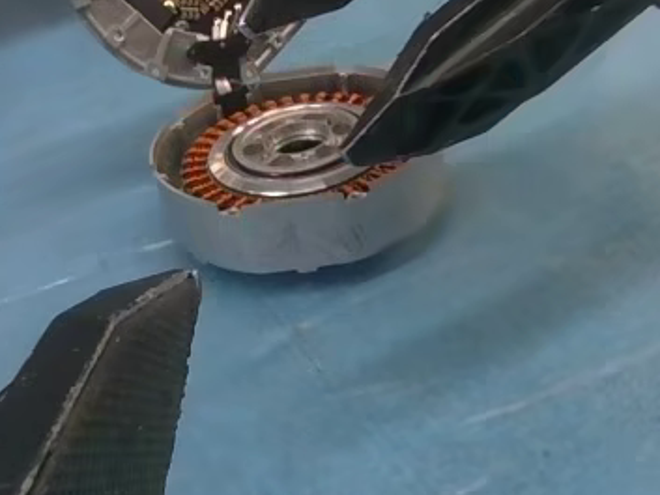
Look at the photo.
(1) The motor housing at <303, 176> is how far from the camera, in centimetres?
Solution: 21.7 centimetres
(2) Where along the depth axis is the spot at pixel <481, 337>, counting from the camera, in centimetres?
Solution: 19.2 centimetres
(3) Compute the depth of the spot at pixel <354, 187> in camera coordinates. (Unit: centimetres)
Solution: 20.7 centimetres
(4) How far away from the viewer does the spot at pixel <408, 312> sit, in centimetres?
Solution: 20.4 centimetres
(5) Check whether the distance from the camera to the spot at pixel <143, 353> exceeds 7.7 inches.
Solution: no
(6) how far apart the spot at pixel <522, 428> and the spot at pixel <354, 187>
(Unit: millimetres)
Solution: 80 millimetres
